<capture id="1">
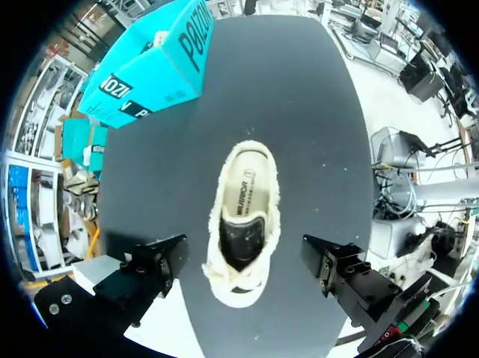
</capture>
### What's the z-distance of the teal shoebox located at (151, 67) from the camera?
167 mm

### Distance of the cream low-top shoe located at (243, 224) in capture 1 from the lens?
176 mm

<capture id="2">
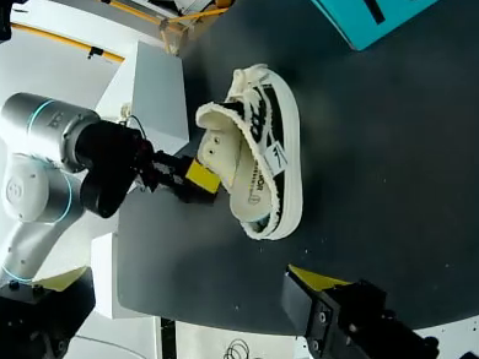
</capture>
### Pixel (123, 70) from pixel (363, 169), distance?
666 mm

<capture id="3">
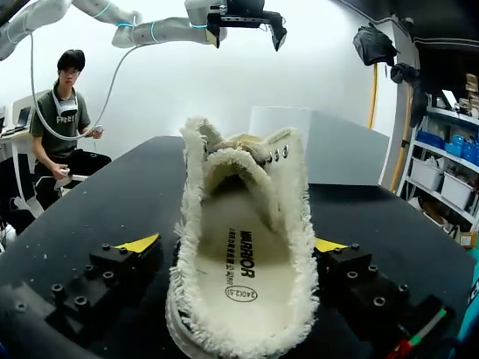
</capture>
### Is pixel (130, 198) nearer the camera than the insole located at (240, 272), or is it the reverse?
the insole located at (240, 272)

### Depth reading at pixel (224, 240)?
123 mm

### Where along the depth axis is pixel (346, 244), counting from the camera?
171 mm

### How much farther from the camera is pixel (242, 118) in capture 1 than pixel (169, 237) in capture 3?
119 mm

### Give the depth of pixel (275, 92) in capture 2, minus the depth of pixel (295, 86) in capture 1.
91 mm

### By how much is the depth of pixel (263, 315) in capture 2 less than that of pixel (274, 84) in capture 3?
1023 mm

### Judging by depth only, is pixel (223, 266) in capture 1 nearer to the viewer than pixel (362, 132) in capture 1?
yes

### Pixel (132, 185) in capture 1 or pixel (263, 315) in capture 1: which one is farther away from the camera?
pixel (132, 185) in capture 1

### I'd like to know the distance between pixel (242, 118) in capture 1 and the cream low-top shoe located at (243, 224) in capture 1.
189 mm

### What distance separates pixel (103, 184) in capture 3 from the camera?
214 mm

